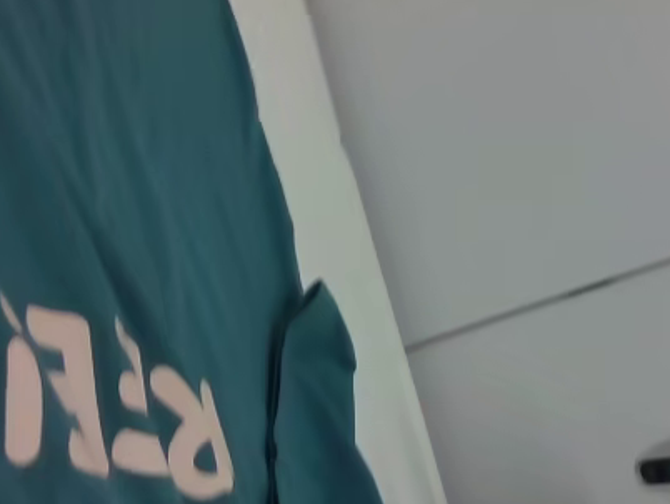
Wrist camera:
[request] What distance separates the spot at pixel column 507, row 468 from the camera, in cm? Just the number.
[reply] 89
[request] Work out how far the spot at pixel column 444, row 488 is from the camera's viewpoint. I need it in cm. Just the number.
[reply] 89
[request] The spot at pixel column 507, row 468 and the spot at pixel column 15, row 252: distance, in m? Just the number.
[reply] 0.66
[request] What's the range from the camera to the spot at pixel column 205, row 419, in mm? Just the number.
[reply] 381
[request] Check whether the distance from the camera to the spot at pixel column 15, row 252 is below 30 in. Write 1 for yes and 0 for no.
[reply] 1
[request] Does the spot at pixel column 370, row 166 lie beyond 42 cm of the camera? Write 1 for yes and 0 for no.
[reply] 1
